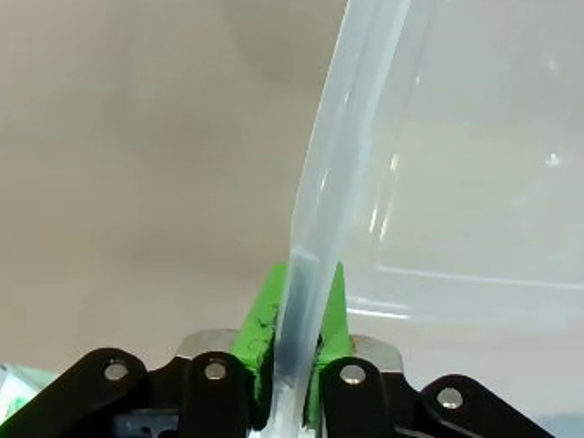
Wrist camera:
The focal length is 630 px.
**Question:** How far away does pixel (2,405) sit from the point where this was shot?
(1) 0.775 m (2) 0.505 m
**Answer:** 2

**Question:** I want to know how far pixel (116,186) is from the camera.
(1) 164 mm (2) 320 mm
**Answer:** 2

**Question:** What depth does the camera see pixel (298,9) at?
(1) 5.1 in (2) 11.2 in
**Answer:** 2

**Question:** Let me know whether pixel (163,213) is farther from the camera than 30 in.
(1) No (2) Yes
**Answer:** 1

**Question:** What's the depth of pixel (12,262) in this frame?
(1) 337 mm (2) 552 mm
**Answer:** 1

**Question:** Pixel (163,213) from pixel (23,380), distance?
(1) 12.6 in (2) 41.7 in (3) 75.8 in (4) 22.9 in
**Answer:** 1

